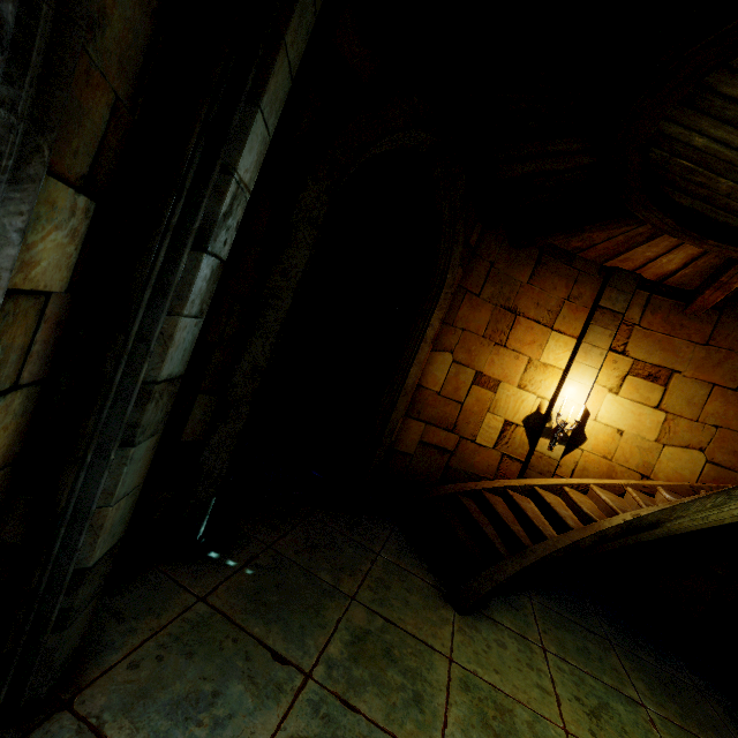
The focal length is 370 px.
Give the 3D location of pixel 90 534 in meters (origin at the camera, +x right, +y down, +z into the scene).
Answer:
(-1.48, 0.88, 1.96)

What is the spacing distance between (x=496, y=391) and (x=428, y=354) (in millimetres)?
1650

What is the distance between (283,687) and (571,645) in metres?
4.01

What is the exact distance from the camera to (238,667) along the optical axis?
9.13ft

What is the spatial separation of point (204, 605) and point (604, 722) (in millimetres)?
4099

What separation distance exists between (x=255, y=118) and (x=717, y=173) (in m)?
4.34

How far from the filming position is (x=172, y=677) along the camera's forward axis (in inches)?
99.7

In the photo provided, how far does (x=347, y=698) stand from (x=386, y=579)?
1.76 m

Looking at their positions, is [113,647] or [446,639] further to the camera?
[446,639]

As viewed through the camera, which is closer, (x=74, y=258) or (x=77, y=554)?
(x=74, y=258)

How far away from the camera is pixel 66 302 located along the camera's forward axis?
1.60 metres

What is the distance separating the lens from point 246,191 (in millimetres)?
2109

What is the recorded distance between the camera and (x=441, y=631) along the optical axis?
406 centimetres

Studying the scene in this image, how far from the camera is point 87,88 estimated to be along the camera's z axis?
48.2 inches

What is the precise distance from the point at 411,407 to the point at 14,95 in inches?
242

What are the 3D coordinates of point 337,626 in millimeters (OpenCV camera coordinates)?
(-305, 2476, 3545)

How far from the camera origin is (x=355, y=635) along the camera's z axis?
352cm

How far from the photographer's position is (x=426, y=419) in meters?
6.88

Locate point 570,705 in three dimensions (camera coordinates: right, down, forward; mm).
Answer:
(2041, 3409, 3742)

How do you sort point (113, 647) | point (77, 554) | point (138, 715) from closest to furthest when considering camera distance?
point (77, 554)
point (138, 715)
point (113, 647)

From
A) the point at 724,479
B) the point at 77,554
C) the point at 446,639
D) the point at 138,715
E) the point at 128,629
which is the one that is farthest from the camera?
the point at 724,479

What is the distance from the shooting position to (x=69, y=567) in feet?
6.38

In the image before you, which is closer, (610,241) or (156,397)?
(156,397)
